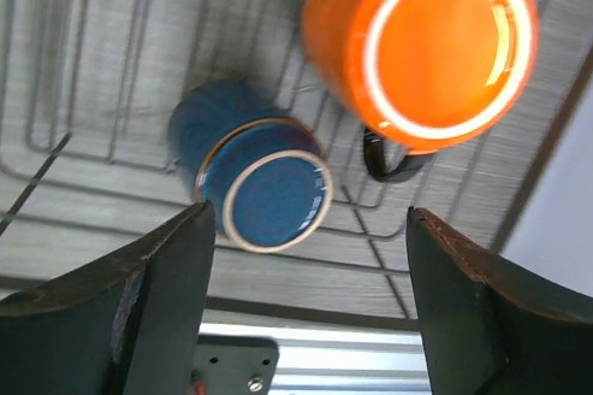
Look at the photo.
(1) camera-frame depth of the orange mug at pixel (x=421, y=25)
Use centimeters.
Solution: 17.8 cm
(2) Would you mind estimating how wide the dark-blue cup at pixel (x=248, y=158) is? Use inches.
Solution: 2.1 in
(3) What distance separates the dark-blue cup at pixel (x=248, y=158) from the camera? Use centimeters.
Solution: 19.2 cm
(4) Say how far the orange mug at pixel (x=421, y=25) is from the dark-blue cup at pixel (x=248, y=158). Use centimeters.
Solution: 8.5 cm
